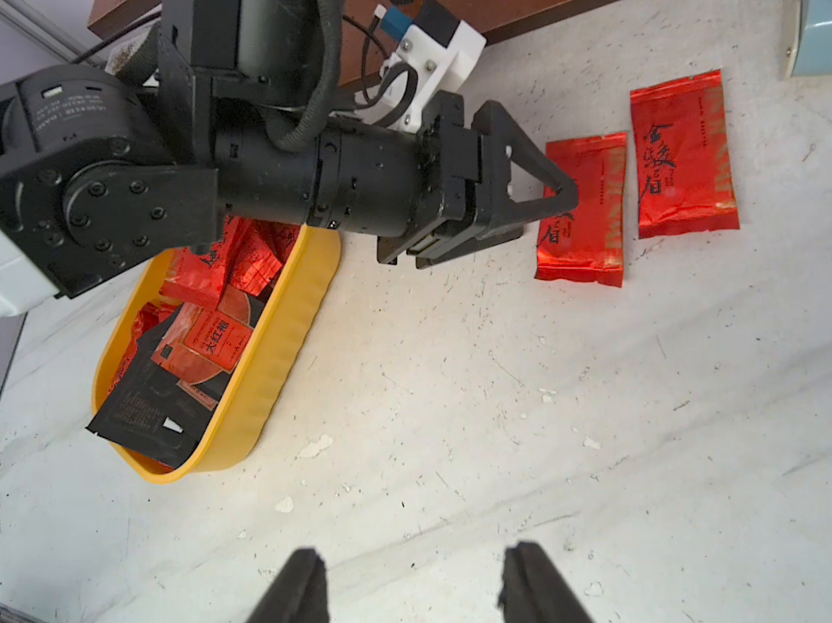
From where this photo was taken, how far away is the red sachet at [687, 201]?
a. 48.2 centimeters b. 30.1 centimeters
b.
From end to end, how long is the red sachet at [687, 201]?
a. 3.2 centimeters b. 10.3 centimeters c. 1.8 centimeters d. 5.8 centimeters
b.
